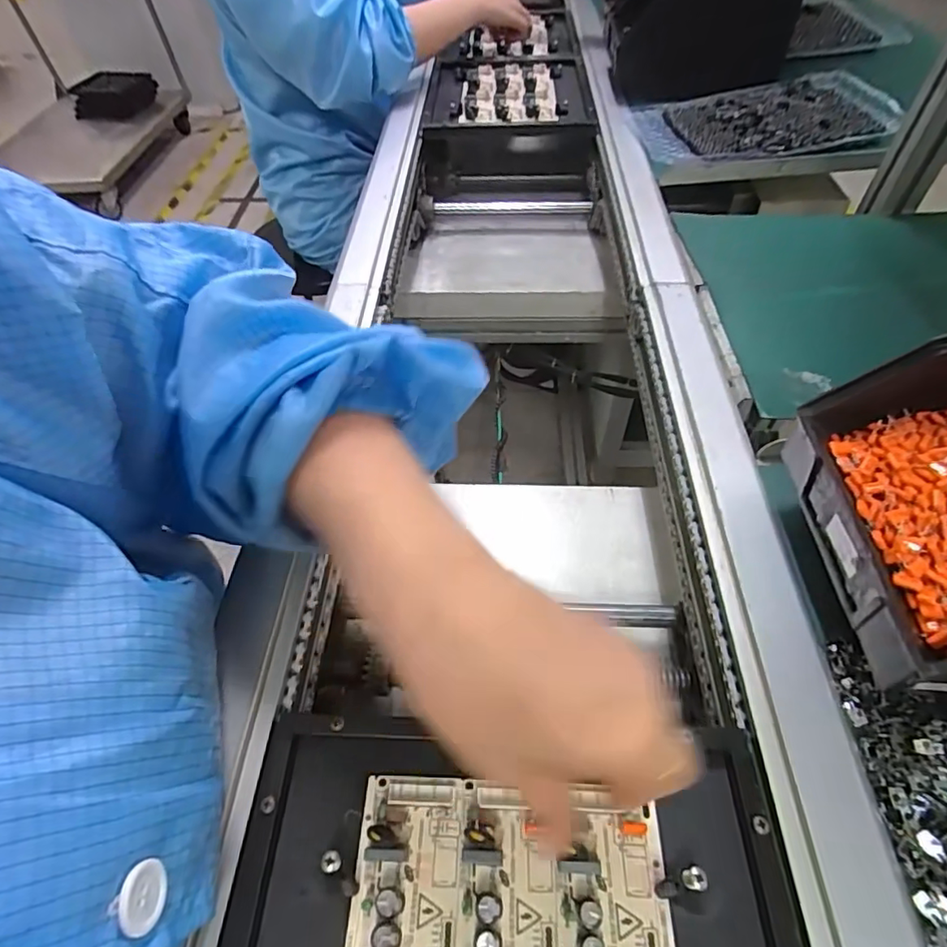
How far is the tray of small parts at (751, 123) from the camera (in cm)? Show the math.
Endpoints: (642, 143), (894, 100)
Actual size ≈ 29.3 cm
Size in the image = √((894 - 642)² + (143 - 100)²) = 256 px
Focal length ≈ 540 px
Depth = focal length × actual size / size in the image = 540 × 29.3 / 256 = 61.8 cm
